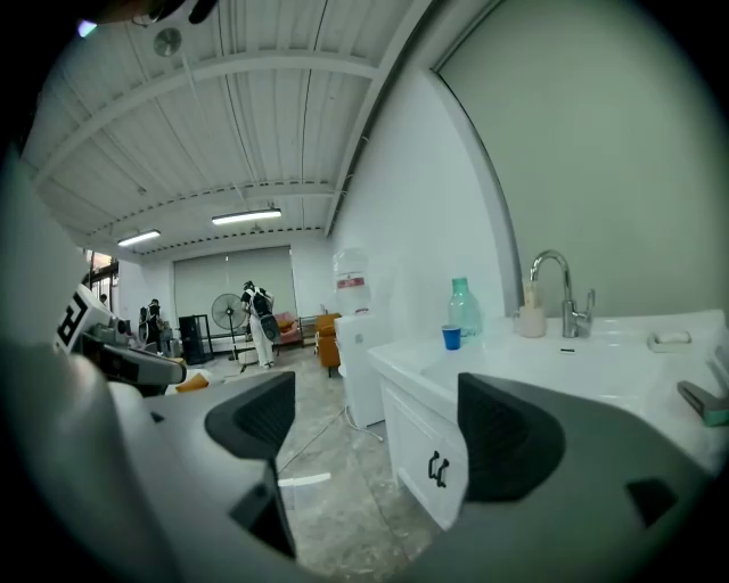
what is distance of the spot at pixel (336, 384) to the camera
Report lengths in feet. Just the number.
Answer:
6.2
At what distance from the camera does the spot at pixel (305, 395) appear? Report lengths in feet. Just the number.
Answer:
5.5
Give me the range from the camera to the spot at pixel (376, 424). Report lengths in feet. Just the number.
Answer:
3.7
What's the distance to the spot at pixel (280, 248) from the camera position? Report lengths in feet. Just the number.
Answer:
13.9
How far back from the lens is the spot at pixel (486, 355)? Report lengths in feet. Just the number.
Answer:
1.4
From where the camera stands, is the spot at pixel (277, 341) or the spot at pixel (458, 274) closer?
Answer:
spot at pixel (458, 274)
